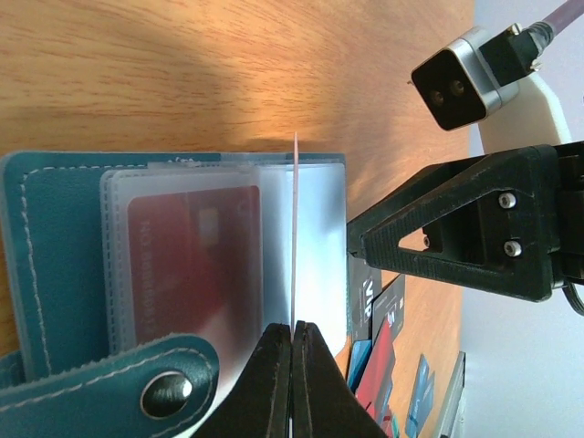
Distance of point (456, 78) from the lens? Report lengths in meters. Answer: Roughly 0.178 meters from the viewpoint.
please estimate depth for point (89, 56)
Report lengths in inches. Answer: Estimated at 3.3 inches.
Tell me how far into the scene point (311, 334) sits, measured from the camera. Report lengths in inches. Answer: Point (311, 334) sits about 3.3 inches away.
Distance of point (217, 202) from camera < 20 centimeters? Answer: yes
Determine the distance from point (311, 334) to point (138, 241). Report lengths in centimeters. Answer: ~4.8 centimeters
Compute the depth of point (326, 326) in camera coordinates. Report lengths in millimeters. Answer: Somewhere near 167 millimeters.
